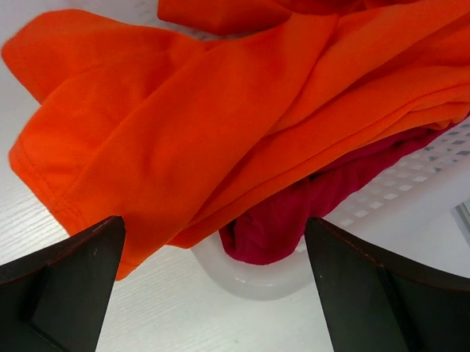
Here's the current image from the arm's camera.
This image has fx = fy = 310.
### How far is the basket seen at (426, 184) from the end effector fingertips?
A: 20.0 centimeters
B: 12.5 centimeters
B

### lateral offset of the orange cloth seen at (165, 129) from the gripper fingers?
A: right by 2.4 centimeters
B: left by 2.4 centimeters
B

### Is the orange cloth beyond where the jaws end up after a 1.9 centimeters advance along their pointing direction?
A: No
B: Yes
B

